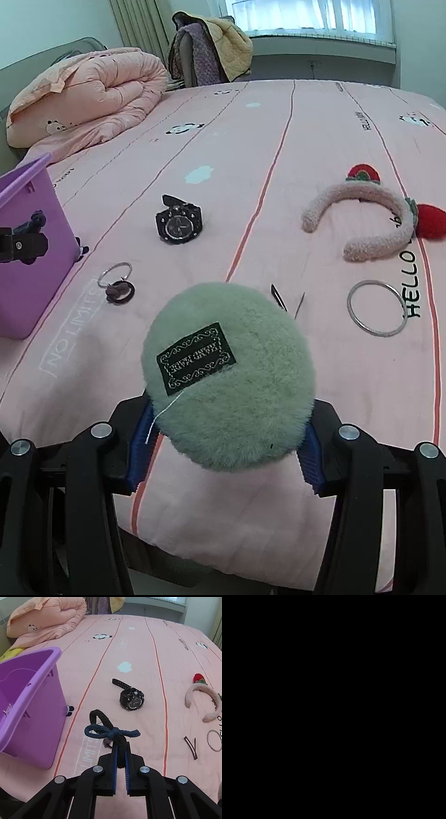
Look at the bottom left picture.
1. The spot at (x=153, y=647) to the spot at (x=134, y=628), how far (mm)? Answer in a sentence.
The 3D distance between the spot at (x=153, y=647) and the spot at (x=134, y=628) comes to 397 millimeters.
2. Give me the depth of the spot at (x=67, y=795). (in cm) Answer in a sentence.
In this image, the depth of the spot at (x=67, y=795) is roughly 6.0 centimeters.
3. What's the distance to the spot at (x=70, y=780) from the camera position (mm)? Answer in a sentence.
The distance between the lens and the spot at (x=70, y=780) is 71 millimeters.
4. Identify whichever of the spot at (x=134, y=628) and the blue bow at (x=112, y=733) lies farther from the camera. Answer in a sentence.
For the spot at (x=134, y=628) versus the blue bow at (x=112, y=733), the deeper object is the spot at (x=134, y=628).
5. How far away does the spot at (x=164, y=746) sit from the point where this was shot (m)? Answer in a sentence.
Relative to the camera, the spot at (x=164, y=746) sits at a depth of 0.270 meters.
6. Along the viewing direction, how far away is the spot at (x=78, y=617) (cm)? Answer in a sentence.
The spot at (x=78, y=617) is at a depth of 96.2 centimeters.
